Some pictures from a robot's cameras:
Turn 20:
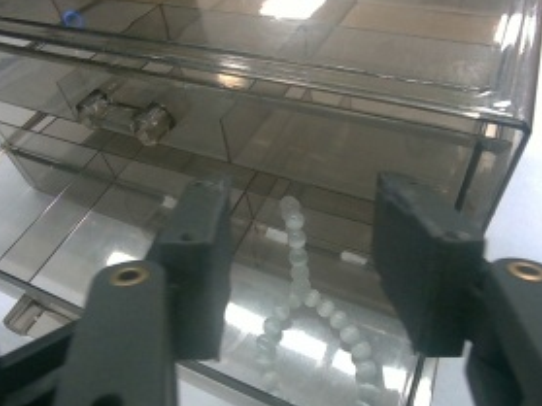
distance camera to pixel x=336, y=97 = 0.110 meters
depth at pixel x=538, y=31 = 0.122 meters
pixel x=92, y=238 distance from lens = 0.221 meters
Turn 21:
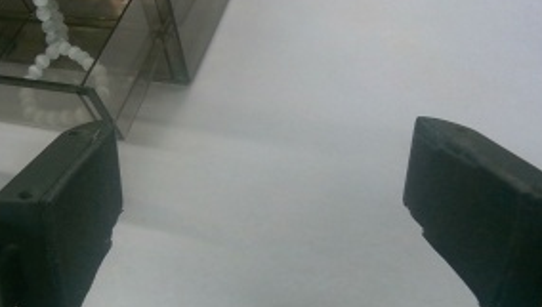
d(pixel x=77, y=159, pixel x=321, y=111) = 0.144 meters
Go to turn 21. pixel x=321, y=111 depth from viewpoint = 0.206 meters
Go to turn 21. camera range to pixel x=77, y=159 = 0.077 meters
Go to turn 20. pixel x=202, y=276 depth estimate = 0.075 meters
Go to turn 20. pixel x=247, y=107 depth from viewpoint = 0.124 meters
